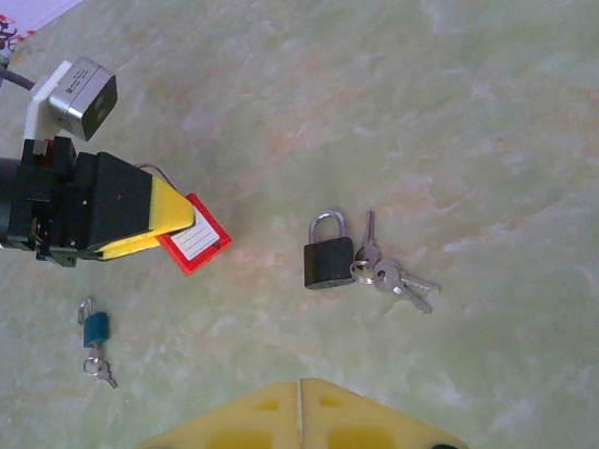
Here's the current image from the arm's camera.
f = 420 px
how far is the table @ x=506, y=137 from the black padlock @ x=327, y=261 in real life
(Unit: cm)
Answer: 12.7 centimetres
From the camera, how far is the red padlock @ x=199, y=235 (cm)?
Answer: 29.0 centimetres
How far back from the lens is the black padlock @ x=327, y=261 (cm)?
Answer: 26.4 centimetres
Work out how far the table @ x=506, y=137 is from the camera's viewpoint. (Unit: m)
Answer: 0.248 metres
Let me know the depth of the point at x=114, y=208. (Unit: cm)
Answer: 25.1 centimetres
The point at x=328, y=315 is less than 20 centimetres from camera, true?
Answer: no
